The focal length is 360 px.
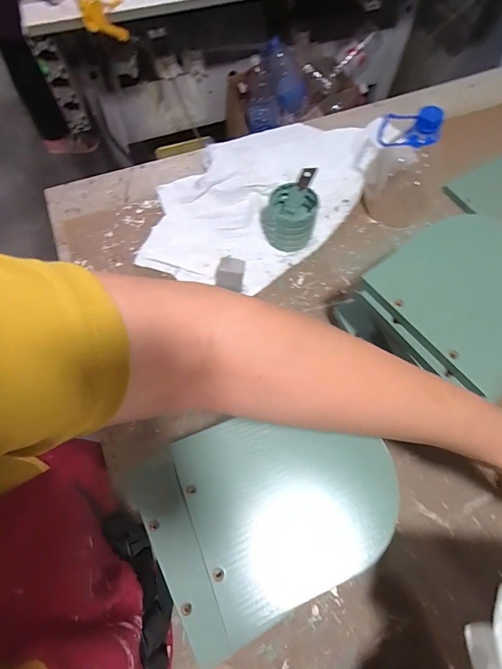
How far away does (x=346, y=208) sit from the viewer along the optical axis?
516 mm

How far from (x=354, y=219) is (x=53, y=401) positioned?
486 millimetres

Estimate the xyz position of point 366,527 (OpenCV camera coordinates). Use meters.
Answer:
(0.091, 0.153, 0.283)

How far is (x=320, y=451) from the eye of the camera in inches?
12.00

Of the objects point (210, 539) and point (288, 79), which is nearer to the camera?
point (210, 539)

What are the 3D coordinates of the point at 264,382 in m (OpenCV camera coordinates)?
(0.007, 0.025, 0.188)

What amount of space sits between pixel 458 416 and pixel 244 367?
14.5cm

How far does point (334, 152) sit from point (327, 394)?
1.583 ft

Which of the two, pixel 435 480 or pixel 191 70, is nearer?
pixel 435 480

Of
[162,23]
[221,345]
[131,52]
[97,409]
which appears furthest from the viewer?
[131,52]

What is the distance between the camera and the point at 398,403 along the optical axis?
21.5 centimetres

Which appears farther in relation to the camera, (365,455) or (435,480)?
(435,480)

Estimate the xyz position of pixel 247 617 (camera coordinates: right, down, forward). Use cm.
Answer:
(-0.2, 20.7, 26.2)

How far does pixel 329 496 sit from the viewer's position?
294 millimetres

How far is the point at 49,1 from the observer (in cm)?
83.9

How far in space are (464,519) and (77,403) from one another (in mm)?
401

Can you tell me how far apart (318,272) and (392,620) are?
38.6cm

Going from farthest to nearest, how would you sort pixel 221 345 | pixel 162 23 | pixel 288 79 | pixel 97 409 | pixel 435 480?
pixel 288 79 > pixel 162 23 > pixel 435 480 > pixel 221 345 > pixel 97 409

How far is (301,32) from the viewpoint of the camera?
1.257 meters

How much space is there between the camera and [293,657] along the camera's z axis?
31.9 centimetres

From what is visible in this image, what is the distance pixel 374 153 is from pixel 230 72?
3.434ft

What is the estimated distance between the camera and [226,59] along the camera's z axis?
1.235 m

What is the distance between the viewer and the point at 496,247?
35.9 centimetres
